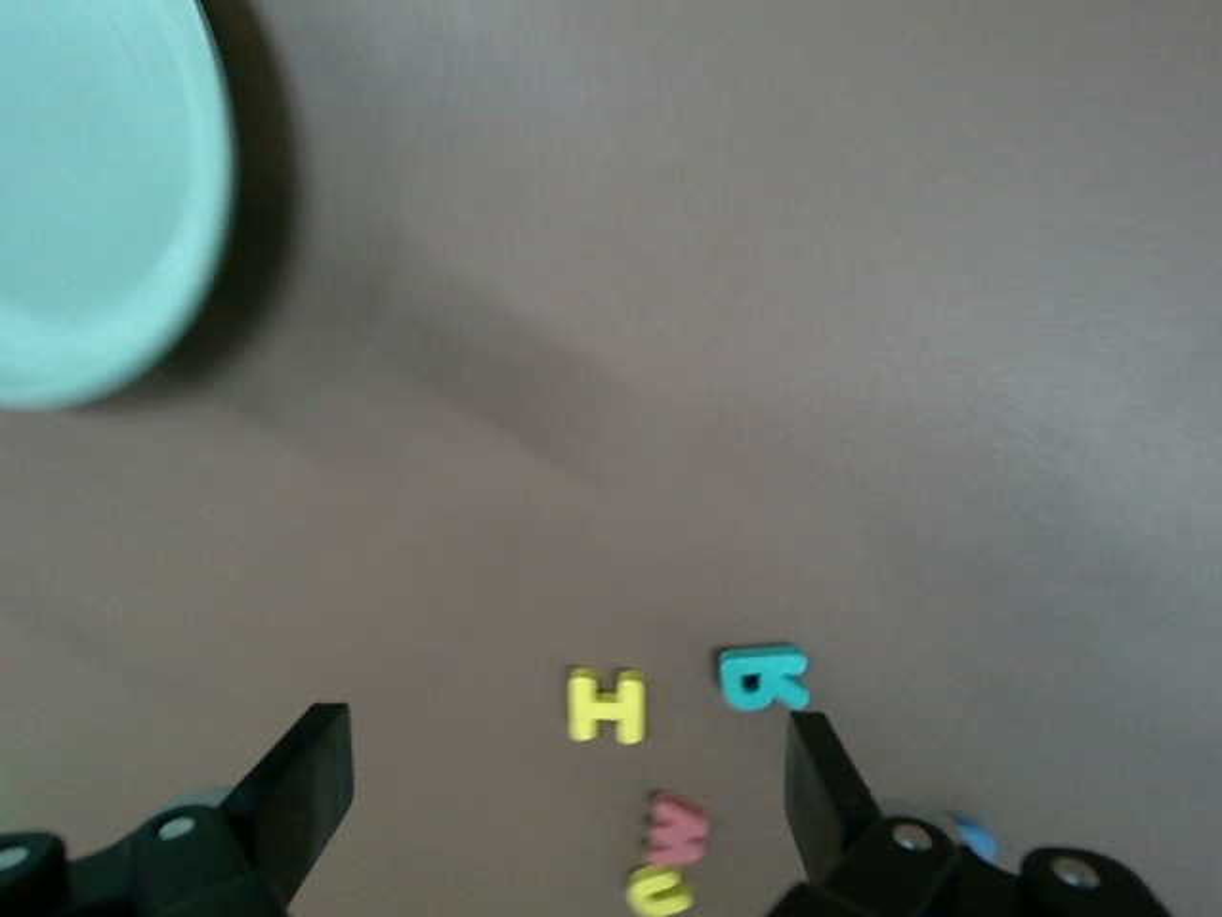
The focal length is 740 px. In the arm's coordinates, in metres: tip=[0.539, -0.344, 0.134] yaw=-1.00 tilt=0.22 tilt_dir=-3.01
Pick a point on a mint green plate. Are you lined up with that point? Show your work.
Mint green plate: pixel (117, 125)
Spot straight below the gripper: (622, 526)
Error right in the picture: about -0.177 m
Error up in the picture: about 0.153 m
Picture right, in the arm's axes = (cos(yaw), sin(yaw)) = (cos(-1.00), sin(-1.00)) = (0.540, -0.841)
Picture up, in the arm's axes = (-sin(yaw), cos(yaw)) = (0.841, 0.540)
Move = error right * picture right + error up * picture up = -0.177 * (0.540, -0.841) + 0.153 * (0.841, 0.540) = (0.033, 0.231) m
Target = tip + move = (0.539, -0.344) + (0.033, 0.231) = (0.572, -0.113) m
Distance to move = sqrt(0.033^2 + 0.231^2) = 0.233 m
Lined up (within 0.02 m)? 0.233 >= 0.02, so no
